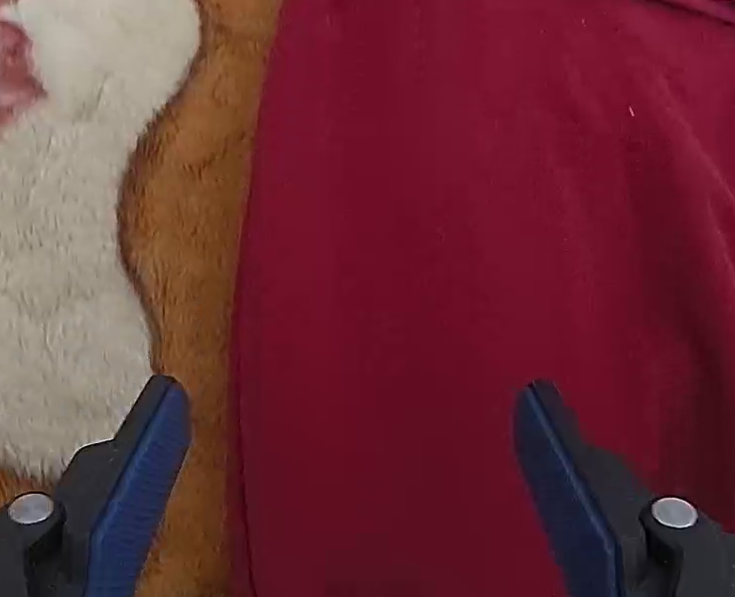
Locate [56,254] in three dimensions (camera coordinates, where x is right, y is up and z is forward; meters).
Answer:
(-0.087, 0.011, 0.155)

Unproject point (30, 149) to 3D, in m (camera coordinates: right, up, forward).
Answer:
(-0.102, 0.043, 0.161)

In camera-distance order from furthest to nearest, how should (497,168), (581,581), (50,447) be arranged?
(497,168) > (50,447) > (581,581)

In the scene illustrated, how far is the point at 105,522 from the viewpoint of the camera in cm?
7.5

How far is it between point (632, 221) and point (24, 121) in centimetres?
20.6

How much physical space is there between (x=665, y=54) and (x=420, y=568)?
0.247 meters

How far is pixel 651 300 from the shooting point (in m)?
0.190

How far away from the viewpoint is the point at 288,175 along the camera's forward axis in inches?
6.86

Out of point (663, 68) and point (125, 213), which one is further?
point (663, 68)

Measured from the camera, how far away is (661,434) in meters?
0.178

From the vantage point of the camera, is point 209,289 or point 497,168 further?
point 497,168

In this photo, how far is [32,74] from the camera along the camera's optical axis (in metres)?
0.168

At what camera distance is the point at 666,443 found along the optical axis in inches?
6.98

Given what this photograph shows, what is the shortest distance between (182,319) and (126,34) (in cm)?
10.5

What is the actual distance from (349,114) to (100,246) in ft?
0.287

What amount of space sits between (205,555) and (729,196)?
21.8 cm

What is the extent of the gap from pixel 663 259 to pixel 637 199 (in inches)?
0.97

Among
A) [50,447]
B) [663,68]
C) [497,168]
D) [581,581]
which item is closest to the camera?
[581,581]

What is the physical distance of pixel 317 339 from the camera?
6.38 inches

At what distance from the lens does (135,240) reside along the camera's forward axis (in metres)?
0.164

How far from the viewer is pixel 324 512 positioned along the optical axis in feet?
0.491

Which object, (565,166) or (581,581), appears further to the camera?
(565,166)

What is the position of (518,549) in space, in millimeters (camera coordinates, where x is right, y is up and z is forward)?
(43, -72, 160)
